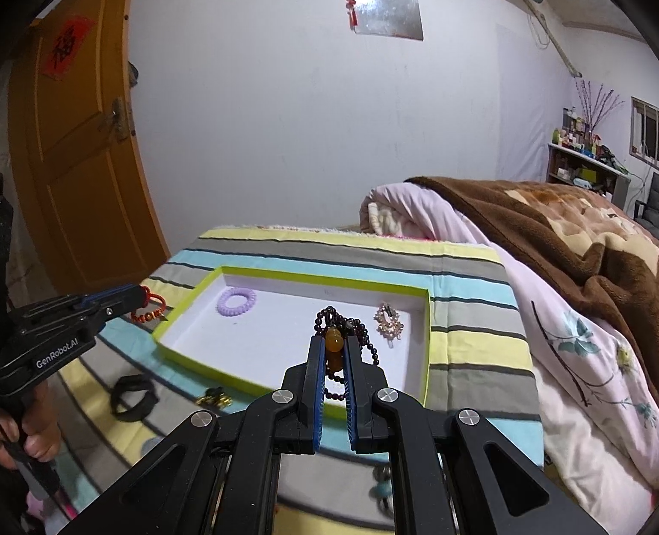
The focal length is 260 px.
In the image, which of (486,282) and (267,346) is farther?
(486,282)

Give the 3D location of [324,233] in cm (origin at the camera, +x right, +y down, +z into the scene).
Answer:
(-0.9, -6.0, 46.8)

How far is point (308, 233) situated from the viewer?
47.7cm

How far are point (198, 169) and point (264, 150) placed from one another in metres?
0.353

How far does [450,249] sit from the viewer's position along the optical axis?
0.391m

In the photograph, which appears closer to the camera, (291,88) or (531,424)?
(531,424)

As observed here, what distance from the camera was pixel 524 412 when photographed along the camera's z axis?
0.159 metres

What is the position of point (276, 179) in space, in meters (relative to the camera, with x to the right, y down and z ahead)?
(-0.269, -0.449, 1.273)

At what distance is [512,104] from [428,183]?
144.7 cm

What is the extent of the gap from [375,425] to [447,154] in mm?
1630

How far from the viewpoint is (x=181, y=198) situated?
1.213 metres

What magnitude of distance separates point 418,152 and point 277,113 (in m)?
0.784

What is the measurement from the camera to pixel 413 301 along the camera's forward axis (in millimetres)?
282

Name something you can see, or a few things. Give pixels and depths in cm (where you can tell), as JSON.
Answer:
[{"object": "dark bead necklace", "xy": [363, 340]}, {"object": "tray", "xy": [325, 282], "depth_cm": 31.1}, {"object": "brooch", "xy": [390, 325], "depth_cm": 27.2}, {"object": "brown blanket", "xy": [568, 231]}, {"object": "black band", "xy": [134, 395]}, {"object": "orange door", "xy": [77, 163]}]

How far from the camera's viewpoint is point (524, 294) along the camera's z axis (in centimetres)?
34.2

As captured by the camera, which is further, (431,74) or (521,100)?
(521,100)

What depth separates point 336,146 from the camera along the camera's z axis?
4.076ft

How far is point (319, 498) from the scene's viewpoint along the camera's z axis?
0.440ft
